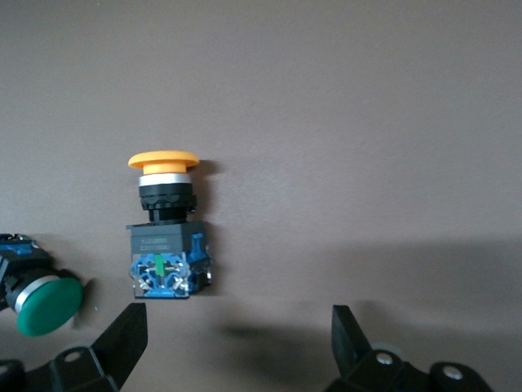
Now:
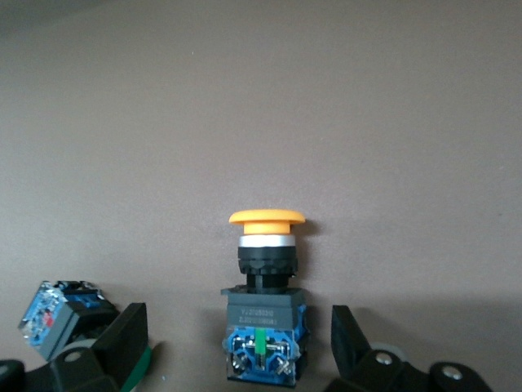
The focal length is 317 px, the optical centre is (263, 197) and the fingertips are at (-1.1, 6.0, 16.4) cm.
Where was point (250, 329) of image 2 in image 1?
[150, 256]
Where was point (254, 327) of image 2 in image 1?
[153, 253]
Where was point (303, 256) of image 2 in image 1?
[204, 193]
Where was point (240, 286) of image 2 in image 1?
[148, 222]
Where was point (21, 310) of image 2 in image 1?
out of view
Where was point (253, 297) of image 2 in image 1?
[151, 229]
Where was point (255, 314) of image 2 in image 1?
[153, 243]
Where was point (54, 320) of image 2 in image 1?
out of view
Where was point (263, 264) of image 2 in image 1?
[157, 199]
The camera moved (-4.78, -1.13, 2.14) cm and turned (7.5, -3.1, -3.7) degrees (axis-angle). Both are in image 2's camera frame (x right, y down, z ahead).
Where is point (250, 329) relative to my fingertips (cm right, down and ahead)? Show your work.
In image 1: (150, 256)
Lens distortion: small
Without the rotation = (150, 256) rotated by (-7.5, 3.1, 3.7) degrees = (161, 292)
Parallax in x = 161 - 250 = -89 px
Pixels from centre = 161 - 263 = -102 px
Depth = (focal length * move right - pixels from centre * move ahead) / parallax = (317 * (-4.78) - (-102) * 2.14) / (-89) = (-1515.26 - (-218.28)) / (-89) = -1296.98 / (-89) = 14.6 cm
Right of the camera = (x - centre x) * depth / focal length = (250 - 263) * 14.6 / 317 = -0.6 cm
Down from the camera = (y - centre y) * depth / focal length = (329 - 197) * 14.6 / 317 = 6.1 cm
From the fingertips = (right, down, depth) - fingertips = (-0.6, 6.1, 14.6) - (-1.1, 6.0, 16.4) = (0.5, 0.1, -1.8) cm
If I closed now, would that point be between the fingertips? yes
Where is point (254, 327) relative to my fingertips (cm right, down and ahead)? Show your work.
In image 1: (153, 253)
Lens distortion: small
Without the rotation = (153, 253) rotated by (-7.5, 3.1, 3.7) degrees = (164, 289)
Parallax in x = 164 - 254 = -90 px
Pixels from centre = 164 - 263 = -99 px
Depth = (focal length * move right - pixels from centre * move ahead) / parallax = (317 * (-4.78) - (-99) * 2.14) / (-90) = (-1515.26 - (-211.86)) / (-90) = -1303.4 / (-90) = 14.5 cm
Right of the camera = (x - centre x) * depth / focal length = (254 - 263) * 14.5 / 317 = -0.4 cm
Down from the camera = (y - centre y) * depth / focal length = (327 - 197) * 14.5 / 317 = 5.9 cm
From the fingertips = (right, down, depth) - fingertips = (-0.4, 5.9, 14.5) - (-1.1, 6.0, 16.4) = (0.7, -0.1, -1.9) cm
If I closed now, would that point be between the fingertips? yes
